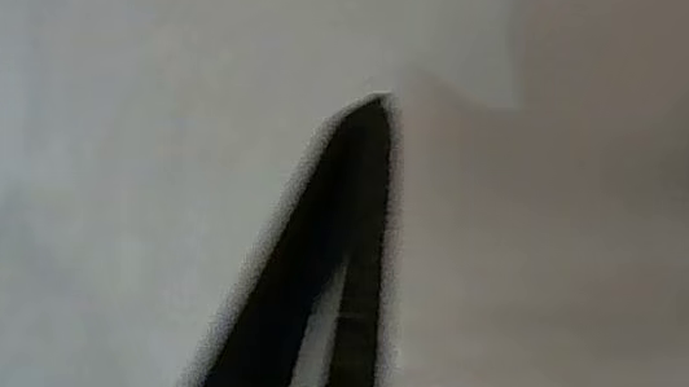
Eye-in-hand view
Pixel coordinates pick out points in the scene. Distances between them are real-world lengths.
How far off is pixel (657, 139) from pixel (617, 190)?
0.016m
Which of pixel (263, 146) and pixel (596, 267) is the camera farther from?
pixel (263, 146)
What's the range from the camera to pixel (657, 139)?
0.197m
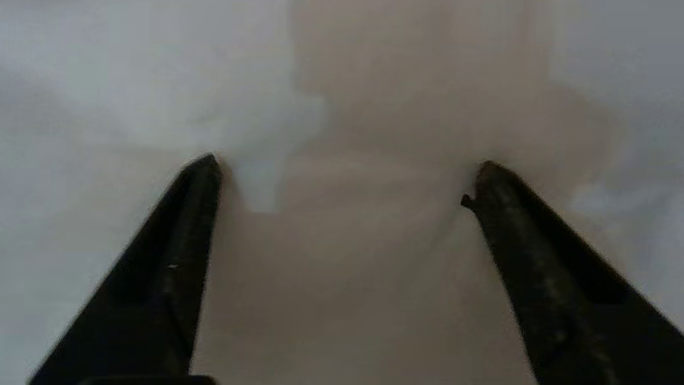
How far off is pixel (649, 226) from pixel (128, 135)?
0.176m
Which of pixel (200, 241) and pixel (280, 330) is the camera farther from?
pixel (280, 330)
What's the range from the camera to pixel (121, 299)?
0.077m
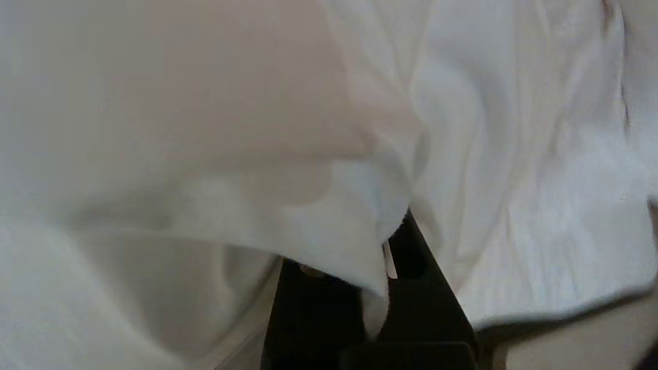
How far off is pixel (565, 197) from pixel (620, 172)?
0.096m
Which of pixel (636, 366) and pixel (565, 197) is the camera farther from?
pixel (636, 366)
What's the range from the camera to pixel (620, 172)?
0.455m
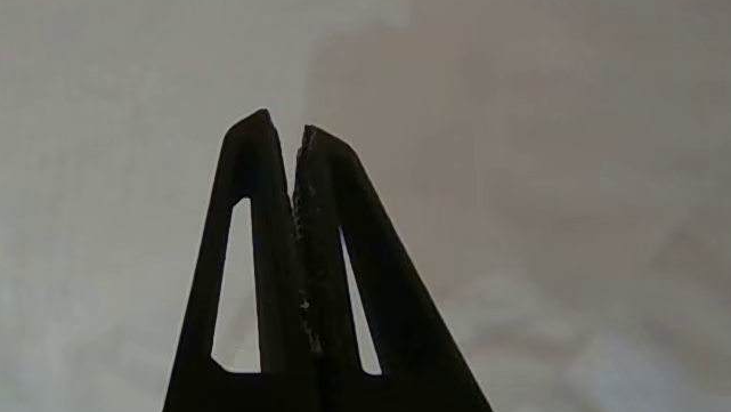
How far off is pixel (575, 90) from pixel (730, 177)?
0.055m
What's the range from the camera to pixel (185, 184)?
0.303m
